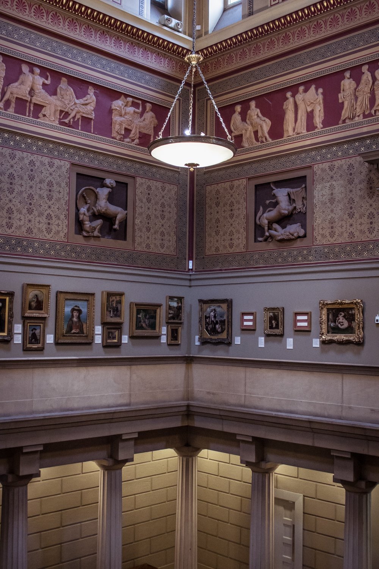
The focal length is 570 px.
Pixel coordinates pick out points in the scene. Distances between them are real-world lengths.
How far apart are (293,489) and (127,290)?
511 centimetres

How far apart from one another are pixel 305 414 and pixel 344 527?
2023 millimetres

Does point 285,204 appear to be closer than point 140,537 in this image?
Yes

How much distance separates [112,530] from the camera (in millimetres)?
9969

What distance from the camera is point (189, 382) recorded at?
37.3 feet

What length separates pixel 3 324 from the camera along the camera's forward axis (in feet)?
29.4

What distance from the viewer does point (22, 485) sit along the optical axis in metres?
9.00

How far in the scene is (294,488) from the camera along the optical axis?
11.2m

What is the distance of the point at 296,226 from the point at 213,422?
156 inches

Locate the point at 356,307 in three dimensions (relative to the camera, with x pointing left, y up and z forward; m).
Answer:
(-2.68, -0.36, 9.09)

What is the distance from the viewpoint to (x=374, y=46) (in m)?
9.30

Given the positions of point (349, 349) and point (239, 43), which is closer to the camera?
point (349, 349)

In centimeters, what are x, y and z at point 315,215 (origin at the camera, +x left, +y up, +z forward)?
(-219, 120, 981)

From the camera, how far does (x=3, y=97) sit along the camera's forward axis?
9.28 metres

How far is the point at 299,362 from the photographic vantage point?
964cm

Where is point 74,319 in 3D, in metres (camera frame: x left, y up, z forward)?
(2.00, -0.61, 9.81)

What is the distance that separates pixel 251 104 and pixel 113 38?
2891 mm

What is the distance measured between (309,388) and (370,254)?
244 centimetres

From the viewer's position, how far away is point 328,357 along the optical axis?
9359 mm

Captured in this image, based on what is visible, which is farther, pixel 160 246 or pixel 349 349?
pixel 160 246

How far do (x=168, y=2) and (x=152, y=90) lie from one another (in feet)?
7.82
